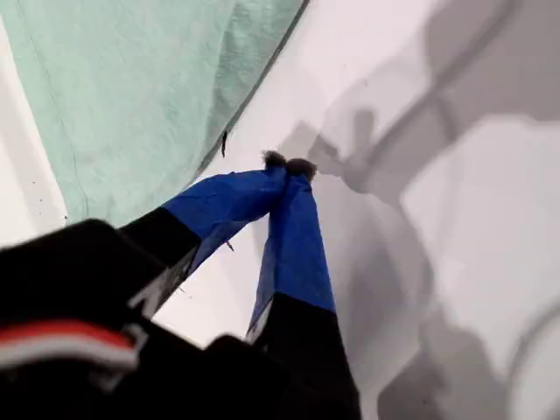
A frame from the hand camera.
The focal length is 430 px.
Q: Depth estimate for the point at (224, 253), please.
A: I'd say 0.233 m.
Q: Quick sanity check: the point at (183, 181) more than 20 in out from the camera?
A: no
